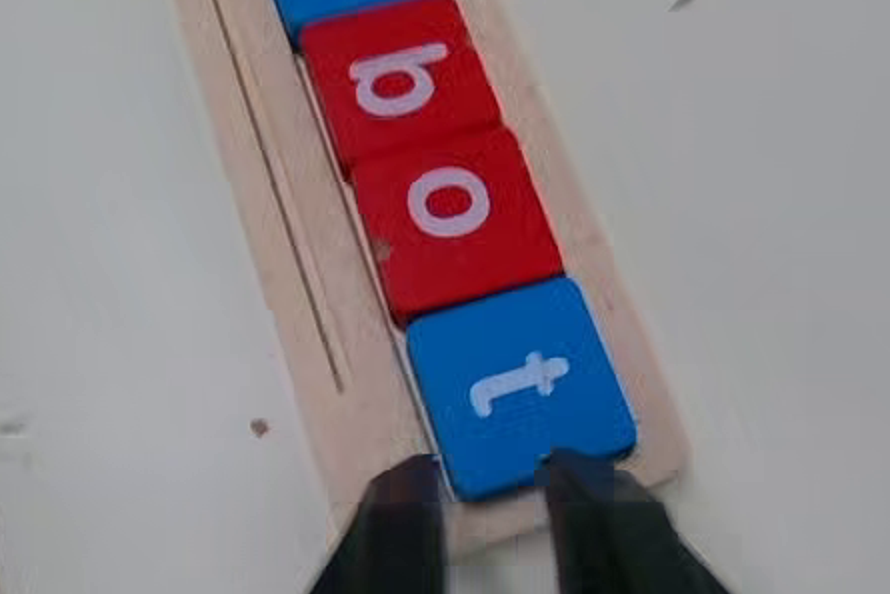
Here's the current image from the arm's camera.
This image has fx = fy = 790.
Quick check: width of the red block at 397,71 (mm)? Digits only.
31

